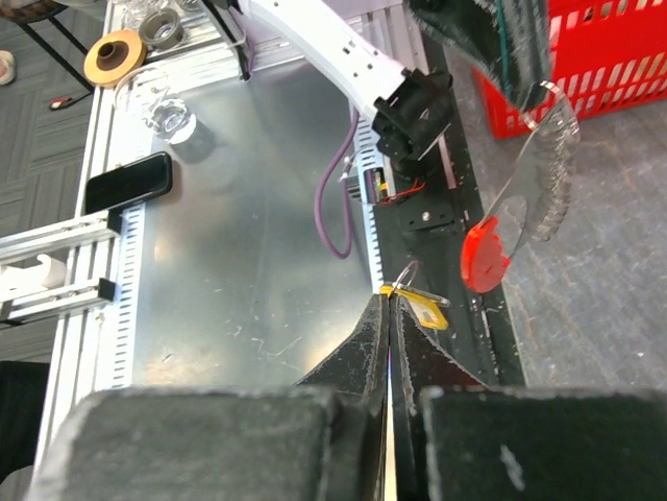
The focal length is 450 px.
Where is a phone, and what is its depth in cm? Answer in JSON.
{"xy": [138, 182], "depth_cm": 69.0}
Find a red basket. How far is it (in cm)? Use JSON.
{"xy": [644, 51], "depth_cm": 47.3}
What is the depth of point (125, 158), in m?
0.732
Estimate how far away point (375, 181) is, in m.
0.623
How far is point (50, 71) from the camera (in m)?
2.189
